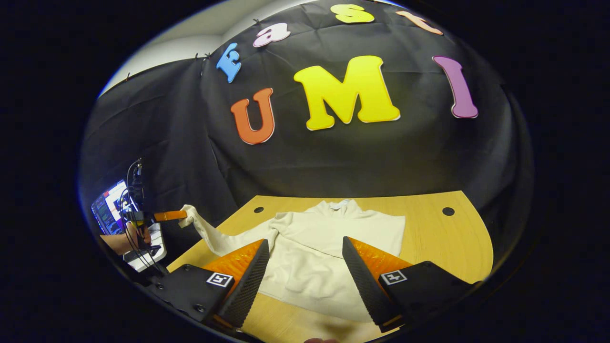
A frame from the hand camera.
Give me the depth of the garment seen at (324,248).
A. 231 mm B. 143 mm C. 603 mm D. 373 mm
D
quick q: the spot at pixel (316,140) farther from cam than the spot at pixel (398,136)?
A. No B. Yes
B
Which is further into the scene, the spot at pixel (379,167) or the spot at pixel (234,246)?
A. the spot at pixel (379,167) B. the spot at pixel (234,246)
A
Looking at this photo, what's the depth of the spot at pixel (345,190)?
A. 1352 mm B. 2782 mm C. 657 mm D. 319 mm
C
